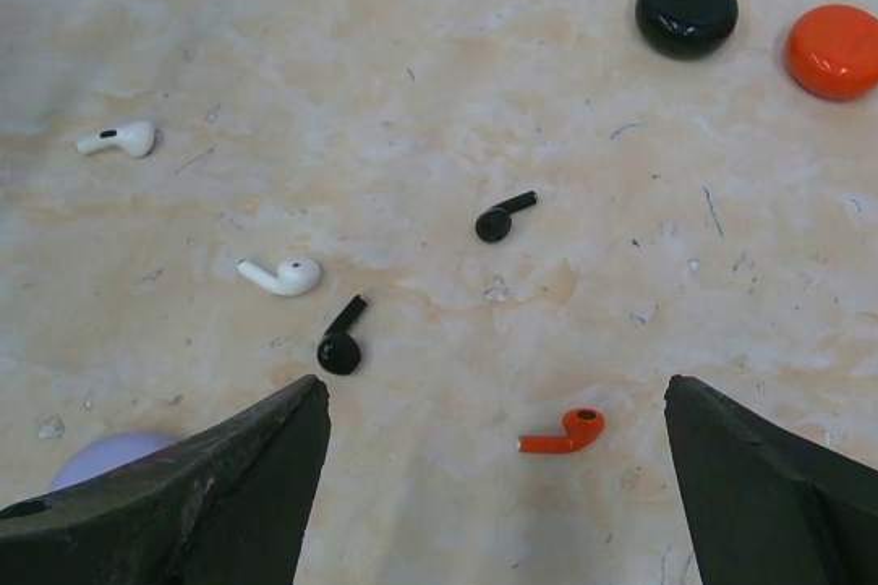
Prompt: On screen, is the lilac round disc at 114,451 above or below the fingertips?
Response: The lilac round disc at 114,451 appears below the fingertips in the picture.

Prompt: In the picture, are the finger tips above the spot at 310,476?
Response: Yes.

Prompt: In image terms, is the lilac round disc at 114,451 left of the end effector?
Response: yes

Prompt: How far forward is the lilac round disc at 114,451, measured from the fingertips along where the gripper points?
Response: Roughly 0.016m ahead of the tips.

